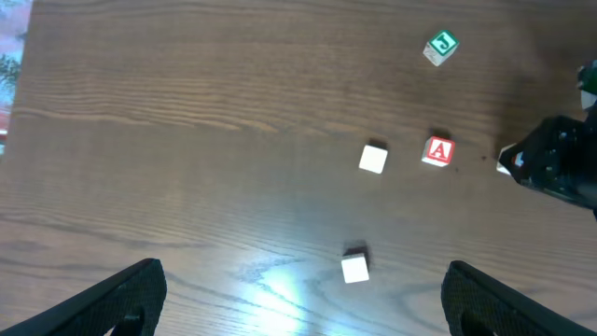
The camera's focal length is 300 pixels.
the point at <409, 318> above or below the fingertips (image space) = below
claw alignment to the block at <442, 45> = 190 millimeters to the right / 42 millimeters up
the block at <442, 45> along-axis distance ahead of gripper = 364 millimeters
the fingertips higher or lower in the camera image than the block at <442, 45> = lower
